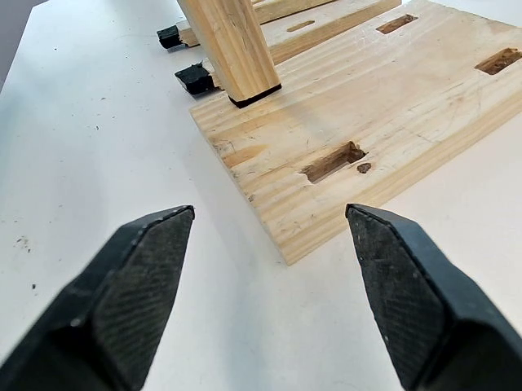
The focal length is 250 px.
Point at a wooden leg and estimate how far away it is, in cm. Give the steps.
Position in the image: (225, 26)
Edge pixels: (208, 55), (259, 28)
Apparent size = √((259 − 208)² + (55 − 28)²) = 58 px
Real size ≈ 3.8 cm
Distance from the camera = focal length × real size ÷ apparent size = 250 × 3.8 ÷ 58 = 16.4 cm
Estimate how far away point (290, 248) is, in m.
0.129
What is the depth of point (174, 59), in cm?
29.7
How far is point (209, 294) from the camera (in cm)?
13.5
